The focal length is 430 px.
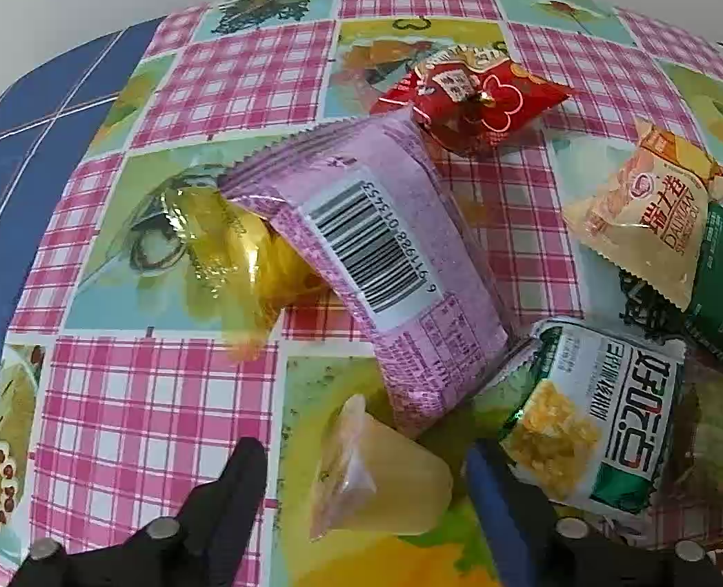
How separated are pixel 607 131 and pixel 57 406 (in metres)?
0.330

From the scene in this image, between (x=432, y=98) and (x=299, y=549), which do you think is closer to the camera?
(x=299, y=549)

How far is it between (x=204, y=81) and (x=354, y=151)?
213 millimetres

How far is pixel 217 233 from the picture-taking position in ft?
0.499

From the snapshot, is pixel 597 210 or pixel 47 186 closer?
pixel 597 210

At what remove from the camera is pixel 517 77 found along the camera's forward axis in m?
0.164

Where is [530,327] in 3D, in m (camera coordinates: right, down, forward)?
(0.068, 0.013, 0.161)

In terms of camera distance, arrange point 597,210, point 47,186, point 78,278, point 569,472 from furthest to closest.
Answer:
point 47,186
point 78,278
point 597,210
point 569,472

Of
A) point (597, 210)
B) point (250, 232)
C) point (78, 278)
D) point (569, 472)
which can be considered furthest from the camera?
point (78, 278)

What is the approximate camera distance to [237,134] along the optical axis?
0.225m

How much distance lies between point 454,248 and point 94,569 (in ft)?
0.384

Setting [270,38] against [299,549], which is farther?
[270,38]

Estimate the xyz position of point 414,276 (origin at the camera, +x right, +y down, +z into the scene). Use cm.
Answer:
(1.4, -0.4, 11.1)

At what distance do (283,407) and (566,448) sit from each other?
0.101 meters

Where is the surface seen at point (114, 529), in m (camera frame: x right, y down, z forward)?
(-0.103, 0.094, 0.133)

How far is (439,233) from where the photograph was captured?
0.114m

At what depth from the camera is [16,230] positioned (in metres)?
0.223

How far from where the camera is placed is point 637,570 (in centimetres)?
5.5

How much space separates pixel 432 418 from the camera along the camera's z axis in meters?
0.128

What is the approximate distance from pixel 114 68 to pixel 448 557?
439 mm

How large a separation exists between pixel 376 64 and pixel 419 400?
21.3 cm

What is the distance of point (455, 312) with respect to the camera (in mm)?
117

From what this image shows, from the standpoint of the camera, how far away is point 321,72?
0.243 m
